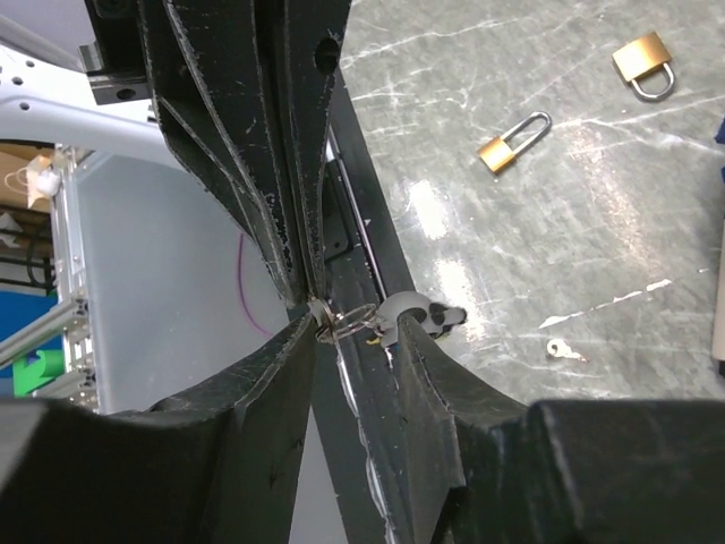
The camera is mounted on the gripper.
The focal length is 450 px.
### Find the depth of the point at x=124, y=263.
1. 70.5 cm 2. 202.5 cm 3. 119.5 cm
1

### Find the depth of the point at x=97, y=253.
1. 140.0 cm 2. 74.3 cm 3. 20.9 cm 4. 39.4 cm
2

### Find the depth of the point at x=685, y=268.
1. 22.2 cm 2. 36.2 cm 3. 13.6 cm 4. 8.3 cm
2

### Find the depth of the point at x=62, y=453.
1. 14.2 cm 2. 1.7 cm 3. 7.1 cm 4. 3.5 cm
4

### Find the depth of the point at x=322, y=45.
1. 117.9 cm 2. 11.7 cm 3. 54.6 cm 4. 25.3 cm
2

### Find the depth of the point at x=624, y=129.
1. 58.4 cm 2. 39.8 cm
2

